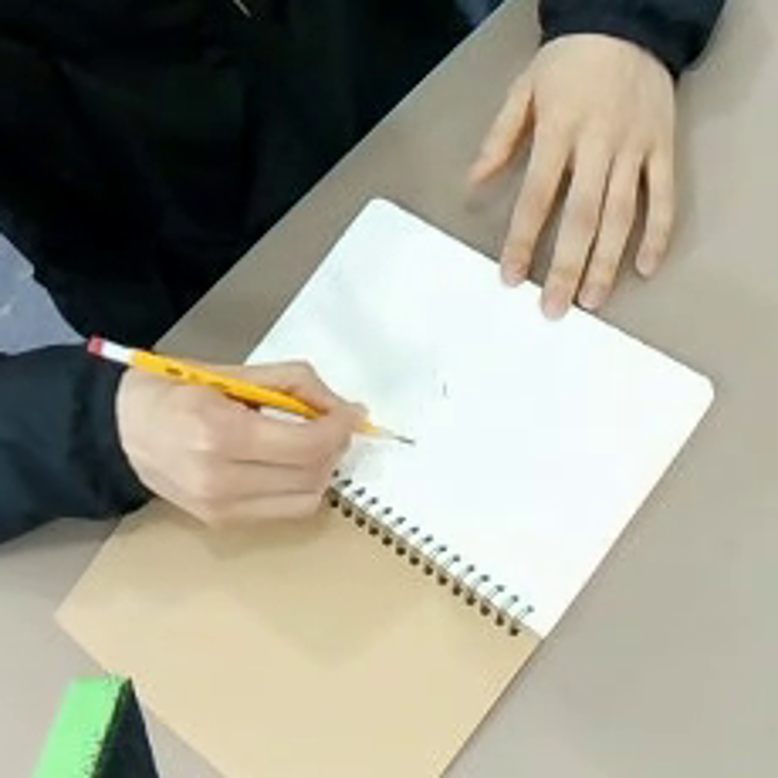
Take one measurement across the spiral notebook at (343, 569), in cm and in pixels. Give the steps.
Real span ≈ 26.9 cm
Edge pixels: (203, 755), (538, 313)
Span in the image = sqrt((538 - 203)^2 + (755 - 313)^2) = 555 px
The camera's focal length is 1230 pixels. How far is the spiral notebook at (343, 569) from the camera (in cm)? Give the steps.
Distance = focal length * real span / span in the image = 1230 * 26.9 / 555 = 59.6 cm
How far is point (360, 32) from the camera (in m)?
0.705
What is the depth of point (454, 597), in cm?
55.2
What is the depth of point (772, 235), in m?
0.586
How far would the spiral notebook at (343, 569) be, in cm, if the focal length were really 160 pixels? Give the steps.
Distance = focal length * real span / span in the image = 160 * 26.9 / 555 = 7.8 cm
